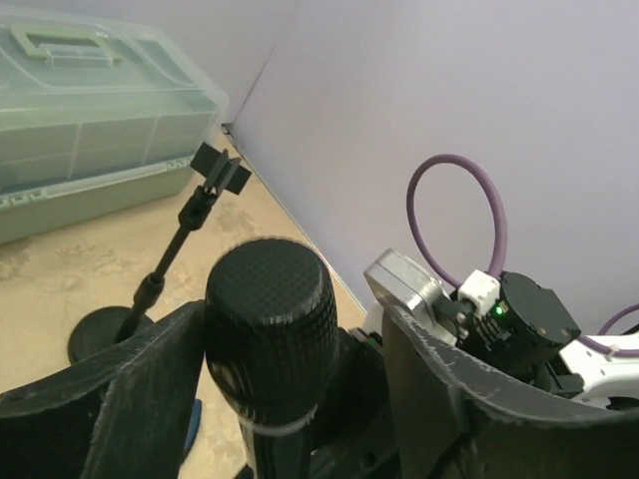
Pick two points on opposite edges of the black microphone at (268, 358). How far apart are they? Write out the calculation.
Actual size ≈ 3.8 cm
Endpoints: (207, 362), (335, 355)
Size in pixels = sqrt((335 - 207)^2 + (362 - 355)^2) = 128 px
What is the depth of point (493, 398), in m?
0.072
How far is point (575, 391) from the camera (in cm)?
34.5
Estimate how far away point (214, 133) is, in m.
0.692
